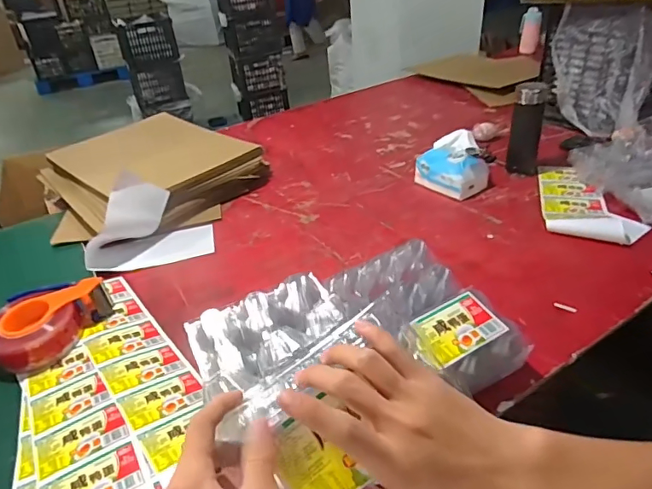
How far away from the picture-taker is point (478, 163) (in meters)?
1.073

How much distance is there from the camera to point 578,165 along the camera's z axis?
109.6 cm

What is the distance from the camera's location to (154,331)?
777 millimetres

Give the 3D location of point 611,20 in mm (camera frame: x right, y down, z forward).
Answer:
(712, -558, 1245)

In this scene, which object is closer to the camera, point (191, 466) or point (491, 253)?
point (191, 466)

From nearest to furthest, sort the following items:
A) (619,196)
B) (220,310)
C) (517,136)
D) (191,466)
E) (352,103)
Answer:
(191,466)
(220,310)
(619,196)
(517,136)
(352,103)

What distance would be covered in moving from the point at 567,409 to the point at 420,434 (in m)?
1.775

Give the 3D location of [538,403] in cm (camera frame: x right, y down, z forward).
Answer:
(79.4, 59.3, 181.9)

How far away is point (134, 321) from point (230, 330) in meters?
0.306

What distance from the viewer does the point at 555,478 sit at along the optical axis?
0.301m

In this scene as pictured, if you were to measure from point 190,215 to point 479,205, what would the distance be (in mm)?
617

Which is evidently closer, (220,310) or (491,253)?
(220,310)

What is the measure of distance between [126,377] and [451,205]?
705 millimetres

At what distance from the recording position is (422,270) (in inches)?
27.76

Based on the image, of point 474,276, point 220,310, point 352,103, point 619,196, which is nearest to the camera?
point 220,310

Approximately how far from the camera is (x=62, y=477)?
0.550m

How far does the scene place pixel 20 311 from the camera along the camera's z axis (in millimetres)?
727

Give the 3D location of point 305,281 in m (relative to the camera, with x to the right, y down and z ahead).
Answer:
(-0.026, 0.047, 0.611)

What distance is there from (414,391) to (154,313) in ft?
2.036

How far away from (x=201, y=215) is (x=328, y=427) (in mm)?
869

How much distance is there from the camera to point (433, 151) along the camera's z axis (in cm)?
110.5

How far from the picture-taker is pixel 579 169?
1089 millimetres

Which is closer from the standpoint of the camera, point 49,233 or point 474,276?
point 474,276
